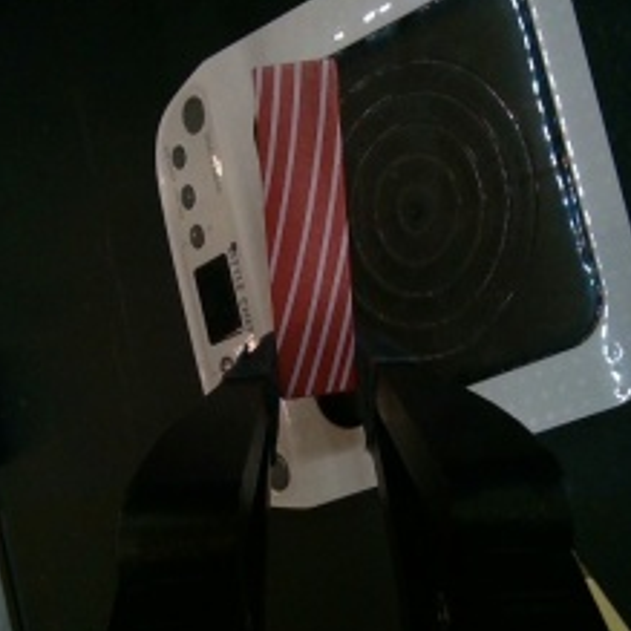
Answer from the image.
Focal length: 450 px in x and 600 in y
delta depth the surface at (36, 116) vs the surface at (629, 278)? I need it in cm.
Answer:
10.1
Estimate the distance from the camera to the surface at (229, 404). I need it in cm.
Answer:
10.0
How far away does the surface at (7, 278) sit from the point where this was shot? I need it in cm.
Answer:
27.8
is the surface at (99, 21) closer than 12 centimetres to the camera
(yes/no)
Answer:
No
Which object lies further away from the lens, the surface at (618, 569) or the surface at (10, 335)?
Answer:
surface at (10, 335)
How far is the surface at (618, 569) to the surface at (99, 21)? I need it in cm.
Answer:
34.9
